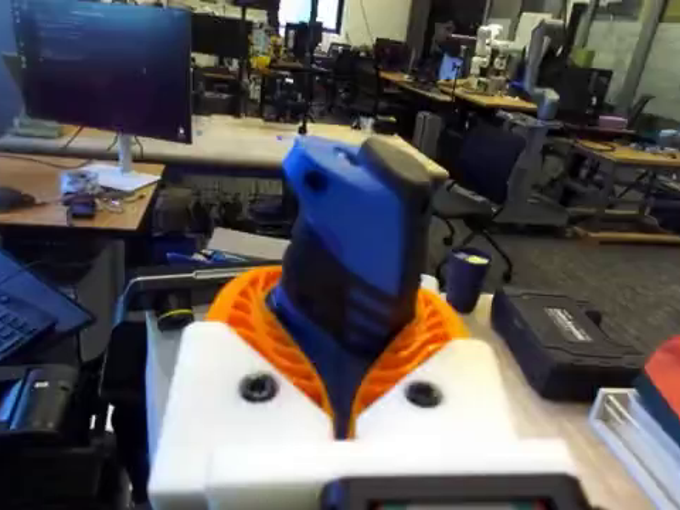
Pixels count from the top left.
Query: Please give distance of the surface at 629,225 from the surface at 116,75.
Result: Close to 4.32 m.
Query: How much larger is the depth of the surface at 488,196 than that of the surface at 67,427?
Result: It's 2.52 m farther away.
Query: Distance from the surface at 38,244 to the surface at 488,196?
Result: The distance is about 2.24 m.
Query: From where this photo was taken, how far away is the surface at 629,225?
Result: 4.45 m, roughly.
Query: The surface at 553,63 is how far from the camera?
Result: The depth is 4.21 m.
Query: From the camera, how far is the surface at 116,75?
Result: 1.46 m.
